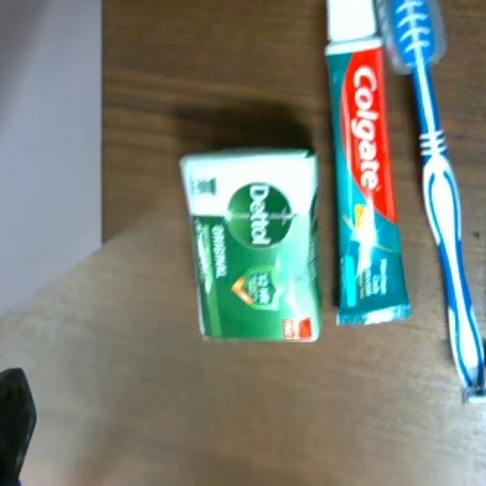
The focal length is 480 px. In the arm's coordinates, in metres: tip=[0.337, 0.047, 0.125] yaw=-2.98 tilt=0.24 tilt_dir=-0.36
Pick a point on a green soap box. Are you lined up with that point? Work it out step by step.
Green soap box: pixel (251, 245)
Going straight down, the gripper lands at: (319, 220)
Gap right in the picture ≈ -0.027 m
Gap up in the picture ≈ -0.010 m
Picture right, in the arm's axes = (cos(yaw), sin(yaw)) = (cos(-2.98), sin(-2.98)) = (-0.987, -0.161)
Picture up, in the arm's axes = (-sin(yaw), cos(yaw)) = (0.161, -0.987)
Move = gap right × picture right + gap up × picture up = -0.027 × (-0.987, -0.161) + (-0.010) × (0.161, -0.987) = (0.025, 0.014) m
Target = tip + move = (0.337, 0.047) + (0.025, 0.014) = (0.362, 0.061) m
Distance to move = √(0.025² + 0.014²) = 0.029 m
Lined up (within 0.02 m)? 0.029 ≥ 0.02, so no
